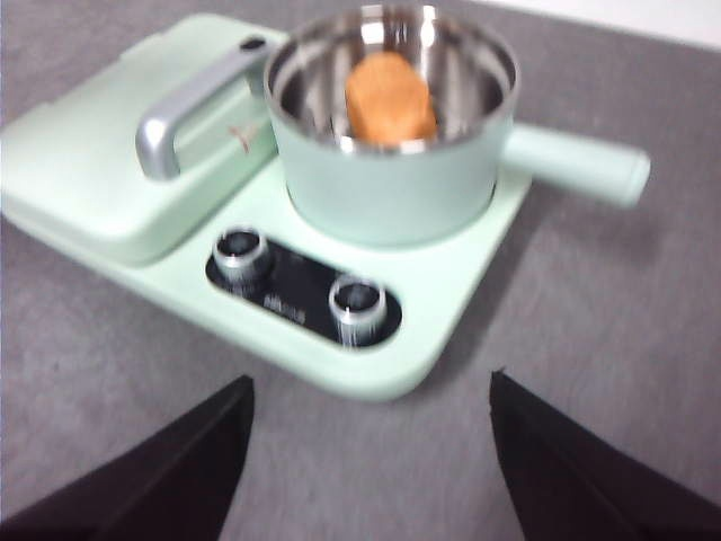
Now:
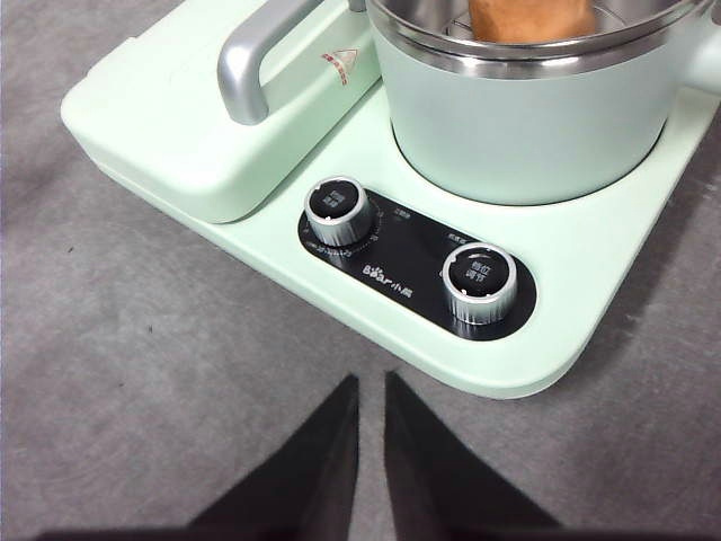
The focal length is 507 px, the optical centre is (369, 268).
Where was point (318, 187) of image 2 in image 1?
[224, 235]
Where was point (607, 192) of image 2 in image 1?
[452, 237]
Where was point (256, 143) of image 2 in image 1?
[168, 198]
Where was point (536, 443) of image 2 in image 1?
[408, 439]
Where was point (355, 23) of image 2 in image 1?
[255, 105]
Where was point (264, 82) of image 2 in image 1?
[177, 148]
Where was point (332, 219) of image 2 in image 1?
[237, 261]
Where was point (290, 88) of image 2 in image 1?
[199, 152]
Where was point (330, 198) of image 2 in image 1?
[235, 245]
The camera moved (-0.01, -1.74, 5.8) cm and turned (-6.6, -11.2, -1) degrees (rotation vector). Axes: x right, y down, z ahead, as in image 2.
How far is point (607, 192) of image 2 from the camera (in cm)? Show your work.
In image 1: (452, 237)
Lens distortion: small
Without the rotation = (452, 237) rotated by (6.6, 11.2, 1) degrees = (562, 177)
Shift in x = 562 - 607 = -45 px
Pixels from centre = 562 - 369 = 193 px
Depth = (focal length · move right - pixels from centre · move ahead) / shift = (507 · (-0.01) - 193 · 5.8) / (-45) = (-5.07 - 1119.4) / (-45) = -1124.47 / (-45) = 25.0 cm
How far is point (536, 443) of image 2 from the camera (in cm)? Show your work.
In image 1: (408, 439)
Lens distortion: small
Without the rotation = (408, 439) rotated by (6.6, 11.2, 1) degrees = (505, 382)
Shift in y = 382 - 443 = -61 px
Pixels from centre = 382 - 268 = 114 px
Depth = (focal length · move down - pixels from centre · move ahead) / shift = (507 · (-1.74) - 114 · 5.8) / (-61) = (-882.18 - 661.2) / (-61) = -1543.38 / (-61) = 25.3 cm
